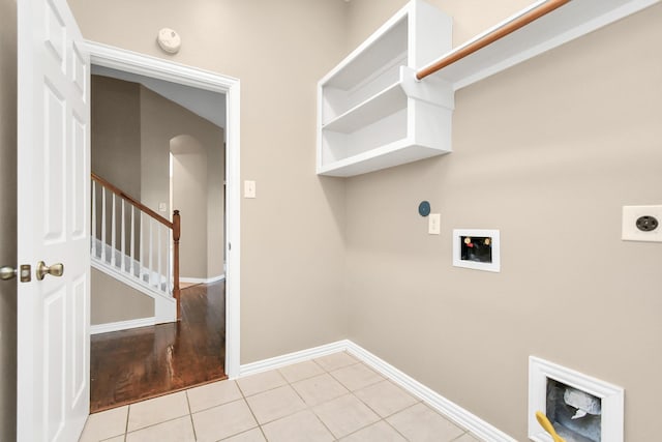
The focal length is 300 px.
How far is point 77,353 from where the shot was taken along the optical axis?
1451 millimetres

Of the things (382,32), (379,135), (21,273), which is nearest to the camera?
(21,273)

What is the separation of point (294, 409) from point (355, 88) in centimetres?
222

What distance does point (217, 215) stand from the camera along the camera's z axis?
17.7 ft

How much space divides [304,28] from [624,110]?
6.78ft

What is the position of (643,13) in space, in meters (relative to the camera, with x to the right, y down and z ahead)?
(1.03, -0.68, 1.01)

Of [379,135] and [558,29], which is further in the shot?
[379,135]

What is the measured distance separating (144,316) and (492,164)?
3468 mm

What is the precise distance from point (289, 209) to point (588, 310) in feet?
5.76

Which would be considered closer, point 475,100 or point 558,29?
point 558,29

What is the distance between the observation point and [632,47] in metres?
1.03

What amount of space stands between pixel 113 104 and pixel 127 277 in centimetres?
208

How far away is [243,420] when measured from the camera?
1.64 metres

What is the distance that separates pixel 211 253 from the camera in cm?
534

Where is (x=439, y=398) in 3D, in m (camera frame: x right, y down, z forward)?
(0.61, 1.00, 1.72)

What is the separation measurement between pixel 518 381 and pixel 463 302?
0.40 meters

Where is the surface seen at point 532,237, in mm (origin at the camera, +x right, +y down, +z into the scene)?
(865, 71, 1308)

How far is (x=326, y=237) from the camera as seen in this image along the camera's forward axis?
244 centimetres

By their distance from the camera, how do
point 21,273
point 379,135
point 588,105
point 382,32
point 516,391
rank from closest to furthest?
point 21,273 → point 588,105 → point 516,391 → point 382,32 → point 379,135

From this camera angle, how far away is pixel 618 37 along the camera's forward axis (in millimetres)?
1061

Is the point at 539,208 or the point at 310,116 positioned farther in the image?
the point at 310,116

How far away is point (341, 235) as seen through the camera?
253cm

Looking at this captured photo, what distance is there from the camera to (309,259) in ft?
7.76
